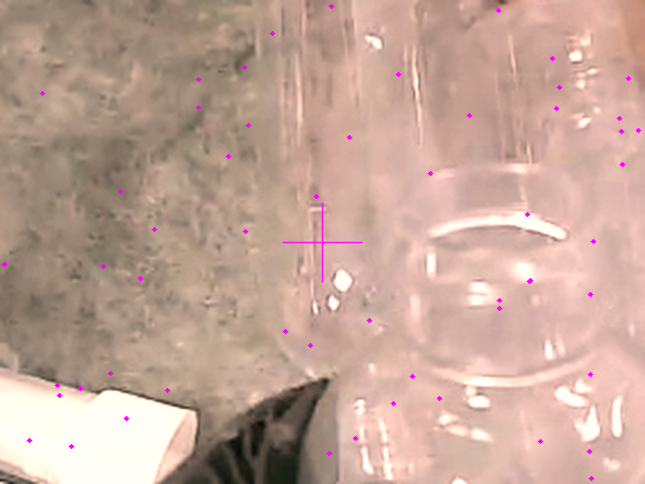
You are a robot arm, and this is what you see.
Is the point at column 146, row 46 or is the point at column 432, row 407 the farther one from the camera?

The point at column 146, row 46 is deeper.

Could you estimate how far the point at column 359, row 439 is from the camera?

Maybe 12.6 centimetres.

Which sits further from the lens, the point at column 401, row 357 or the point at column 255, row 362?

The point at column 255, row 362.

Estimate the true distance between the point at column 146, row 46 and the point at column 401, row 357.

That's roughly 13.0 centimetres.

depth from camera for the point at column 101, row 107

Somewhere near 23.4 centimetres.

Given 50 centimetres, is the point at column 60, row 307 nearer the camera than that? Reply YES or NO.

YES

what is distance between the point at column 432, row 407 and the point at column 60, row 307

Straight line: 11.5 centimetres.

